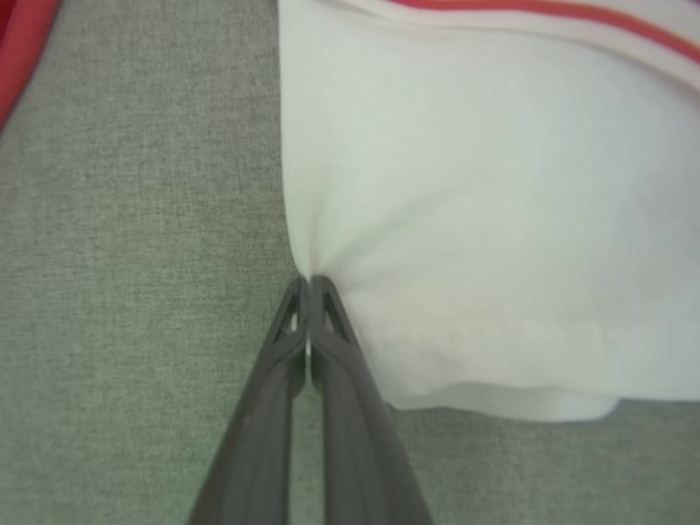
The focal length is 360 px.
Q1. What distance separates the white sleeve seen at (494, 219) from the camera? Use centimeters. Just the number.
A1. 10.7

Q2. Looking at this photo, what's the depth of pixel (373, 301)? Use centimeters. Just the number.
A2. 10.3

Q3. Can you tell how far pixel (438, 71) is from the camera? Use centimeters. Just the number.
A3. 11.2

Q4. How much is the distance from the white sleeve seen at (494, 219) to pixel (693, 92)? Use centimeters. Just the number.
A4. 7.2

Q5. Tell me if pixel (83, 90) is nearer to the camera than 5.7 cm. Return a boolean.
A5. false

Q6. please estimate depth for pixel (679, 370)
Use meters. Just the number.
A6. 0.108

